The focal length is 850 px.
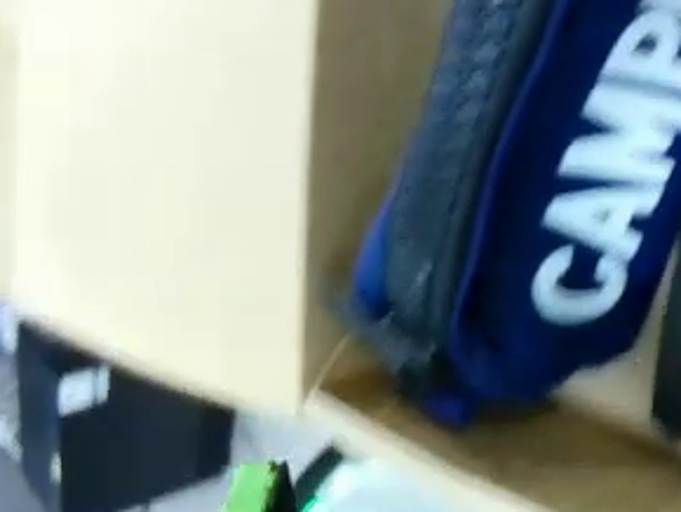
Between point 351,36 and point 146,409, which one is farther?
point 146,409

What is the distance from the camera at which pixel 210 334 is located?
316mm

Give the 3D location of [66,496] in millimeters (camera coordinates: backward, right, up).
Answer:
(-1857, -639, -541)

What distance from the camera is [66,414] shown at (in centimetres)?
175.1

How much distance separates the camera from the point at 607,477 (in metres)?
0.262

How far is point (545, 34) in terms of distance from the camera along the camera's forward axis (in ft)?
0.645

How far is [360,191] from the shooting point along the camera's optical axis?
0.968ft

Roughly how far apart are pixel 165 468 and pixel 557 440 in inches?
74.21

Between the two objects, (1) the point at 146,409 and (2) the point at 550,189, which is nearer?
(2) the point at 550,189

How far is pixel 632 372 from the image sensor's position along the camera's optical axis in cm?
29.6

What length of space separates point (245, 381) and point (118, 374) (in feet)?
5.158

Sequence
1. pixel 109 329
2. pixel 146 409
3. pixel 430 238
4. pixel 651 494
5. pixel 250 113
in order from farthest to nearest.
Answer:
pixel 146 409 > pixel 109 329 > pixel 250 113 > pixel 651 494 > pixel 430 238

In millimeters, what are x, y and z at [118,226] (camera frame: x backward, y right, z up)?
(-336, -89, 12)

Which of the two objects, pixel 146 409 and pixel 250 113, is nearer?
pixel 250 113

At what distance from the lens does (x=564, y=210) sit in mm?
251

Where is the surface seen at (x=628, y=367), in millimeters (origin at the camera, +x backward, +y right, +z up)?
(-297, 103, -41)

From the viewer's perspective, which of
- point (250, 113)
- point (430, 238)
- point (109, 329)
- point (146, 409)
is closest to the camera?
point (430, 238)

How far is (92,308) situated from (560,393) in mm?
195

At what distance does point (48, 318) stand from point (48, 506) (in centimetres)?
173.4

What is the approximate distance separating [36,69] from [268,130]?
0.448ft

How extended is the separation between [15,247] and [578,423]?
0.262m

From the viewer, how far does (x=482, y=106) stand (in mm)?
205

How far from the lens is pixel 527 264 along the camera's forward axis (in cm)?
25.3
